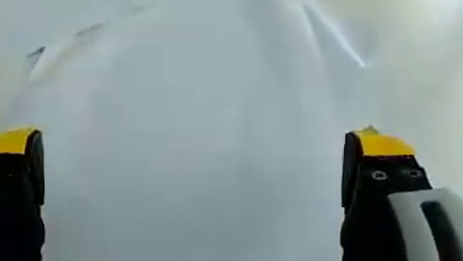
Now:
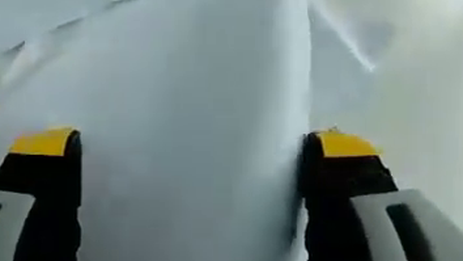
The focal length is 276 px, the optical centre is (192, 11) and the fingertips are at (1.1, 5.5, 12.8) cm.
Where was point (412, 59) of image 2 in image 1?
[400, 68]
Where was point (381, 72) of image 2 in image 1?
[370, 80]
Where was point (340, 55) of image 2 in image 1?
[337, 62]
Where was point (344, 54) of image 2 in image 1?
[341, 60]
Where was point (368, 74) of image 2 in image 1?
[359, 81]
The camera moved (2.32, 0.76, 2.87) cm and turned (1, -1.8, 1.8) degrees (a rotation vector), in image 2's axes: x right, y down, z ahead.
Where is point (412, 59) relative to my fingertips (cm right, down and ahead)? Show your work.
Match in image 1: (400, 68)
Lens distortion: too large to triangulate
Depth ≈ 15.3 cm
Right of the camera ≈ 16.2 cm
Down from the camera ≈ 3.5 cm
Offset = (right, down, depth) - fingertips = (16.2, 3.5, 15.3) - (1.1, 5.5, 12.8) = (15.1, -2.0, 2.5) cm
Between the fingers? no
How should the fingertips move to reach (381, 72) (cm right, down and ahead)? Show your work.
Match in image 1: (370, 80)
Lens distortion: too large to triangulate
Depth ≈ 14.7 cm
Right of the camera ≈ 12.4 cm
Down from the camera ≈ 4.0 cm
Offset = (right, down, depth) - fingertips = (12.4, 4.0, 14.7) - (1.1, 5.5, 12.8) = (11.3, -1.5, 1.9) cm
Between the fingers? no
